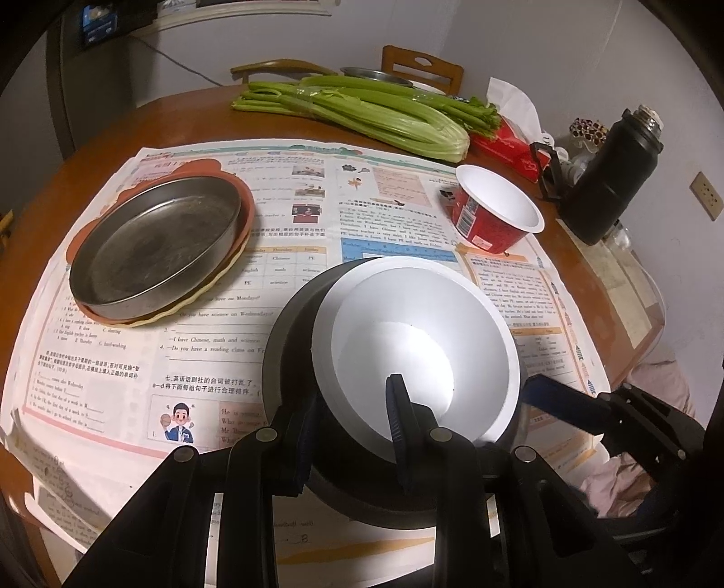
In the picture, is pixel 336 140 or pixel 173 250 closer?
pixel 173 250

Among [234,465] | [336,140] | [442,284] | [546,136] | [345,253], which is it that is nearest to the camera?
[234,465]

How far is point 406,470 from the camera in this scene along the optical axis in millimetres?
70

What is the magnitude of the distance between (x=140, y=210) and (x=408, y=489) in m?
0.264

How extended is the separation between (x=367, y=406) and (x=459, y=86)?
1.465 meters

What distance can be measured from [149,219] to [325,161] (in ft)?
0.665

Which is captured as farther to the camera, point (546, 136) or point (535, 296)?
point (546, 136)

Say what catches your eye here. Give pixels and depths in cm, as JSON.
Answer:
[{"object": "metal pan", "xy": [153, 244], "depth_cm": 16.2}]

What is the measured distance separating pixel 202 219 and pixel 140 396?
131 mm

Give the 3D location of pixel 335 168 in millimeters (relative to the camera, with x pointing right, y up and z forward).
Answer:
(-24, 158, 284)

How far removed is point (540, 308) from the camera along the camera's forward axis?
23.5 centimetres

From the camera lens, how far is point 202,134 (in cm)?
30.2

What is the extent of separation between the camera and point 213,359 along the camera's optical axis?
0.494 feet

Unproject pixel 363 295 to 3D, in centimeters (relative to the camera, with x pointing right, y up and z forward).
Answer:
(0.3, 0.7, 14.3)

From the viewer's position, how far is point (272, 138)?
312 mm

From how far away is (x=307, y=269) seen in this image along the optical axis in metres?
0.200

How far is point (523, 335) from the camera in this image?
0.214 metres

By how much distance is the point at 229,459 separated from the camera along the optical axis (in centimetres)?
6.6
